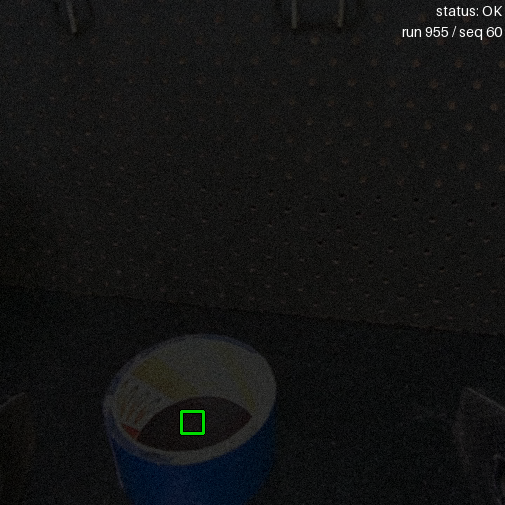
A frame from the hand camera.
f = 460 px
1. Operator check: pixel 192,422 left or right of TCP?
Left.
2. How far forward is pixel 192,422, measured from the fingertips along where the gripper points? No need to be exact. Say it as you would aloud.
Eleven centimetres.
